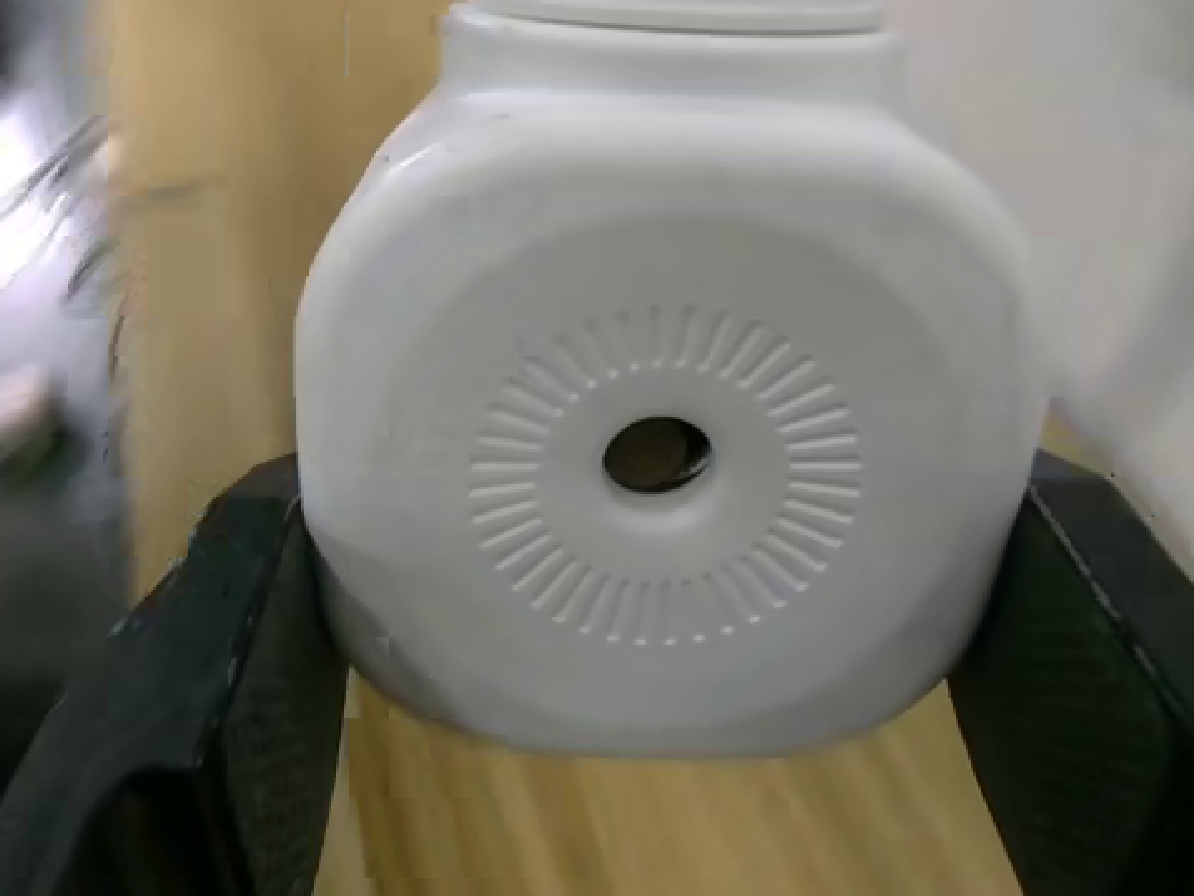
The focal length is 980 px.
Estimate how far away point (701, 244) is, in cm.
6.7
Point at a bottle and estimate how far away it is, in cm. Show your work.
Pixel: (676, 380)
Endpoints: (304, 291), (1029, 291)
Size in the image = 1029 − 304 = 725 px
Physical size ≈ 5.2 cm
Depth = focal length × physical size / size in the image = 980 × 5.2 / 725 = 7.0 cm
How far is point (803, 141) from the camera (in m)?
0.065
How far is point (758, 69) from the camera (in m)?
0.067
